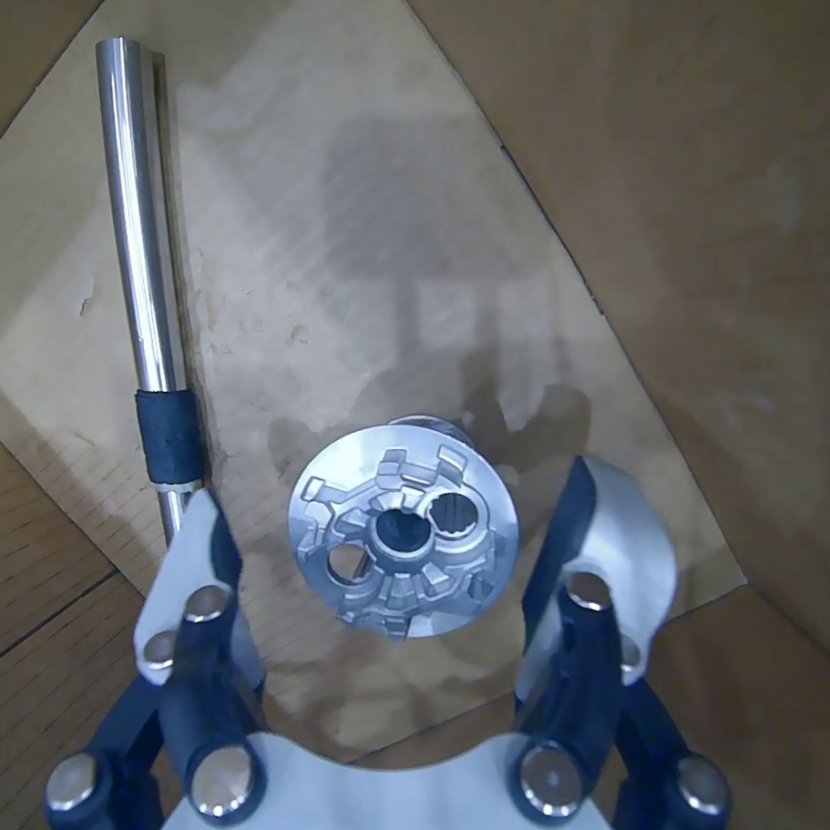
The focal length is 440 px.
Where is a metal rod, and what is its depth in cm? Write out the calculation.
Pixel: (127, 85)
Endpoints: (121, 38), (158, 391)
Size in pixels = √((158 - 121)² + (391 - 38)²) = 355 px
Physical size ≈ 10.4 cm
Depth = focal length · physical size / size in pixels = 440 · 10.4 / 355 = 12.9 cm
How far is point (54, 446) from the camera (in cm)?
17.6
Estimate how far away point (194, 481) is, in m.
0.16
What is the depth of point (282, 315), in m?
0.15
